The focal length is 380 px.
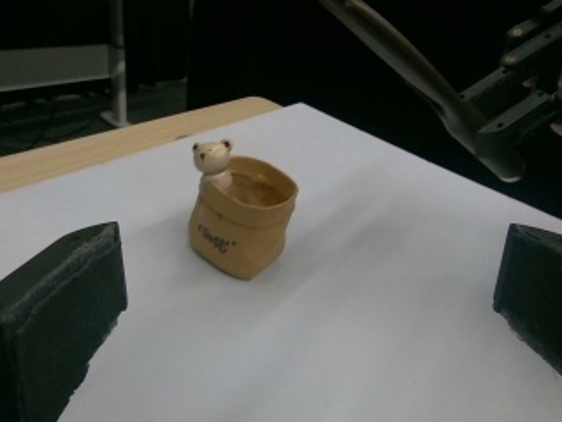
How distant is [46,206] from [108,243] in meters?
0.321

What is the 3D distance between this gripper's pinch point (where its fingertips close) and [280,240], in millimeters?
210

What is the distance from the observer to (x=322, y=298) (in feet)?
1.072

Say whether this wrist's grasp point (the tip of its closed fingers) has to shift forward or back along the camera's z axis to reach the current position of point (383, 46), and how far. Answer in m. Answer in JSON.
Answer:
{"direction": "forward", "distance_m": 0.038}

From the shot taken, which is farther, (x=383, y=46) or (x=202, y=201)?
(x=202, y=201)

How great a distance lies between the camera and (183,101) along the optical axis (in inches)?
89.09

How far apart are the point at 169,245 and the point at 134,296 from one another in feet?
0.205

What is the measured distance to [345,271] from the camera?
0.359 metres

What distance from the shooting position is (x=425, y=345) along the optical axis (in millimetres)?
308

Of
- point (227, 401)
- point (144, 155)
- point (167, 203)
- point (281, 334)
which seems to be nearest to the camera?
point (227, 401)

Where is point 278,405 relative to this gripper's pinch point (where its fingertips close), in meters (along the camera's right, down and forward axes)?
(-0.010, 0.118, 0.131)

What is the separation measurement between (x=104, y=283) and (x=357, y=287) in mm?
291

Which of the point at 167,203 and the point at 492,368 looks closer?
the point at 492,368

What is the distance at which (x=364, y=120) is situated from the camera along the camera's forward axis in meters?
1.496

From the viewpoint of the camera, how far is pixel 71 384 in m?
0.068

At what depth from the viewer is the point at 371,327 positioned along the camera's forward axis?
12.24 inches

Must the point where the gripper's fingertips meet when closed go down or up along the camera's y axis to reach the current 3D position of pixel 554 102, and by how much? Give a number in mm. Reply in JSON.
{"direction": "up", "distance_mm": 64}

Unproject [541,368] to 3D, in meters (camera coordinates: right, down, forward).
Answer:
(0.214, 0.129, 0.314)

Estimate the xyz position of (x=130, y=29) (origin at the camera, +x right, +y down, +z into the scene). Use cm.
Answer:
(-80.9, -98.0, 203.0)

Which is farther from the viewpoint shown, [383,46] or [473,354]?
[473,354]

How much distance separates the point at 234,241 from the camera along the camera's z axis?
29.7cm

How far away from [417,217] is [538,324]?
15.68 inches

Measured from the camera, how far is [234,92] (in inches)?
66.58

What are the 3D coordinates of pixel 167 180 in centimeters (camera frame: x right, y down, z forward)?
(-12.6, -3.4, 42.1)

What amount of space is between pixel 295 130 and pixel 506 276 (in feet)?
1.721

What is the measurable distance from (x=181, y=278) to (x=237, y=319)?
59 millimetres

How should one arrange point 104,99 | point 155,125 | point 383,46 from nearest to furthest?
1. point 383,46
2. point 155,125
3. point 104,99
